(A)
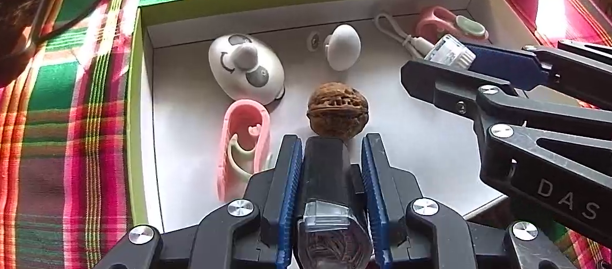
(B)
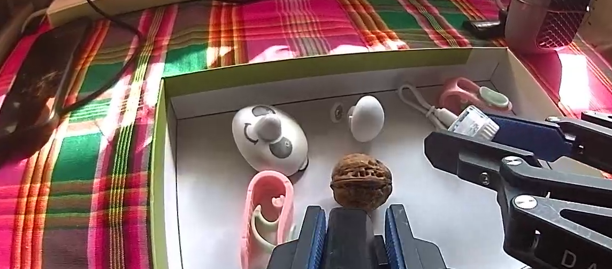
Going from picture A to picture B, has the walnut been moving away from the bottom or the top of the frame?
the top
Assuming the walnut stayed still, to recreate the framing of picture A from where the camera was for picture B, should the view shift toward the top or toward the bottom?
toward the bottom
